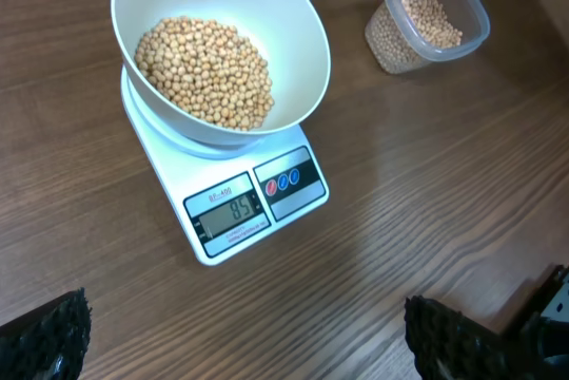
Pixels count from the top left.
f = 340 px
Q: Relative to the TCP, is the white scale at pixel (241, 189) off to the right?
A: No
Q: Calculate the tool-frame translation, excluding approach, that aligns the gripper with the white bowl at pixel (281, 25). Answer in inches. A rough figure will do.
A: Move 1 in right and 3 in up.
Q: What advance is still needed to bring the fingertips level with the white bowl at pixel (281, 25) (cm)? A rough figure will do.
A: 27 cm in the pointing direction.
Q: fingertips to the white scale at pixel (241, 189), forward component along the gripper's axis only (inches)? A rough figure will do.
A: Still 8 in.
